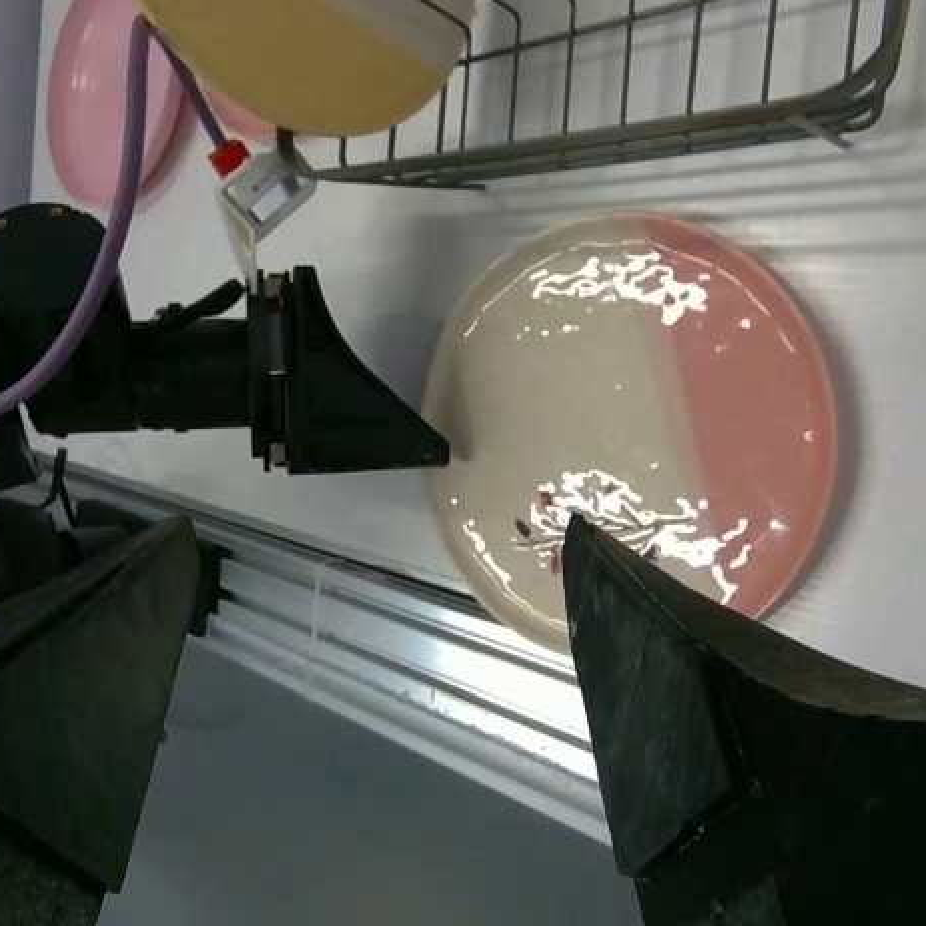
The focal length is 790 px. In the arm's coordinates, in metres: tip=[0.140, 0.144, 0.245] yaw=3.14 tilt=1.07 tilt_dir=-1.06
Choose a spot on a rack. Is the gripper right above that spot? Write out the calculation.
Rack: at (596, 65)
Going straight down, the gripper lands at: (774, 483)
Gap right in the picture ≈ -0.080 m
Gap up in the picture ≈ 0.197 m
Picture right, in the arm's axes = (cos(yaw), sin(yaw)) = (cos(3.14), sin(3.14)) = (-1.000, 0.002)
Picture up, in the arm's axes = (-sin(yaw), cos(yaw)) = (-0.002, -1.000)
Move = gap right * picture right + gap up * picture up = -0.080 * (-1.000, 0.002) + 0.197 * (-0.002, -1.000) = (0.080, -0.197) m
Target = tip + move = (0.140, 0.144) + (0.080, -0.197) = (0.220, -0.053) m
Distance to move = sqrt(0.080^2 + (-0.197)^2) = 0.213 m
Lined up (within 0.02 m)? 0.213 >= 0.02, so no
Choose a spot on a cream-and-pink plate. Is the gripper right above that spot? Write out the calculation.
Cream-and-pink plate: at (632, 379)
Going straight down, the gripper lands at: (774, 483)
Gap right in the picture ≈ -0.065 m
Gap up in the picture ≈ 0.045 m
Picture right, in the arm's axes = (cos(yaw), sin(yaw)) = (cos(3.14), sin(3.14)) = (-1.000, 0.002)
Picture up, in the arm's axes = (-sin(yaw), cos(yaw)) = (-0.002, -1.000)
Move = gap right * picture right + gap up * picture up = -0.065 * (-1.000, 0.002) + 0.045 * (-0.002, -1.000) = (0.065, -0.045) m
Target = tip + move = (0.140, 0.144) + (0.065, -0.045) = (0.205, 0.099) m
Distance to move = sqrt(0.065^2 + (-0.045)^2) = 0.079 m
Lined up (within 0.02 m)? 0.079 >= 0.02, so no
